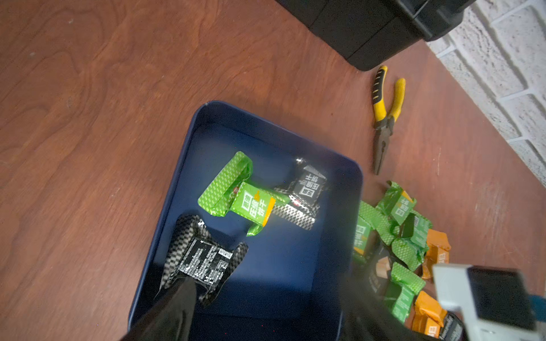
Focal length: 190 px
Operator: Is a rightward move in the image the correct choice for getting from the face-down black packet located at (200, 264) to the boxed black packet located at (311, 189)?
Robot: yes
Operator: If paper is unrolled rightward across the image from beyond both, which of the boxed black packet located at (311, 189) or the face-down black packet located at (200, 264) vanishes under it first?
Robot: the face-down black packet
